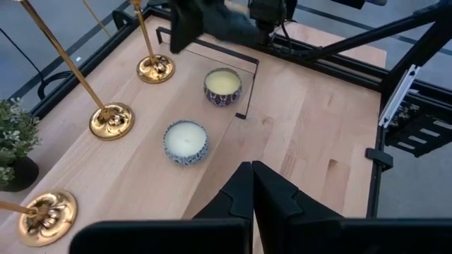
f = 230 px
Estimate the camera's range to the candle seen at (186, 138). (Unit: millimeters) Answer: Around 313 mm
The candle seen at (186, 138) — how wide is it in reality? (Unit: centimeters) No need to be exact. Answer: Around 6 cm
